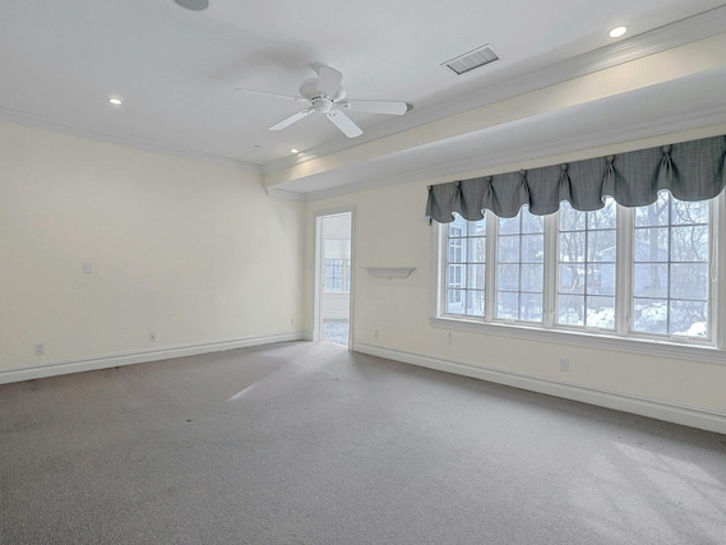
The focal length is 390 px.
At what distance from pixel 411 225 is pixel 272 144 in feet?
6.73

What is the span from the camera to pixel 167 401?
3653 mm

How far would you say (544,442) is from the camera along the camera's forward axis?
2804 mm

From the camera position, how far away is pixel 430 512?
2007 millimetres

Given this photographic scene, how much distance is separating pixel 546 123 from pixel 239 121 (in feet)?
10.0

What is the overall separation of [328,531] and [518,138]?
350 centimetres

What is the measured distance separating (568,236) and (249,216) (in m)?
4.40

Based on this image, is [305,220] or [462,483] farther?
[305,220]

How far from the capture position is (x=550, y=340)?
3.87 m

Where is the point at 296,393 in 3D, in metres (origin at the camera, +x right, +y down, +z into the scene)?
(-0.65, 1.19, 3.87)

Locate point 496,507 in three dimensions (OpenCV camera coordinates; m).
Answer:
(0.70, 1.23, 2.04)

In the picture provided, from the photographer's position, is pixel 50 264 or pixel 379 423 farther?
pixel 50 264

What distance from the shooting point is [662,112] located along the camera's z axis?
3.05 meters

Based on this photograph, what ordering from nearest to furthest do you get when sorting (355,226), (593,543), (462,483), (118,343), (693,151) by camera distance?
1. (593,543)
2. (462,483)
3. (693,151)
4. (118,343)
5. (355,226)

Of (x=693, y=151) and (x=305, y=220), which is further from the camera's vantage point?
(x=305, y=220)

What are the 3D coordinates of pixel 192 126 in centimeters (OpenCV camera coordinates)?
(-191, -163, 446)

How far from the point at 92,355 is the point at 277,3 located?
437 cm

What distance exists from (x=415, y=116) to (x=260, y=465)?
3.32 m

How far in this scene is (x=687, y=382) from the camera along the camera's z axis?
3101 mm

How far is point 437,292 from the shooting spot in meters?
4.89

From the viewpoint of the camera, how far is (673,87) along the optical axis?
2612 millimetres

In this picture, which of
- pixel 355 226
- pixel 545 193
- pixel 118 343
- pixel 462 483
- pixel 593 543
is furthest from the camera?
pixel 355 226

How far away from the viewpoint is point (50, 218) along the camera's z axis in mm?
4387
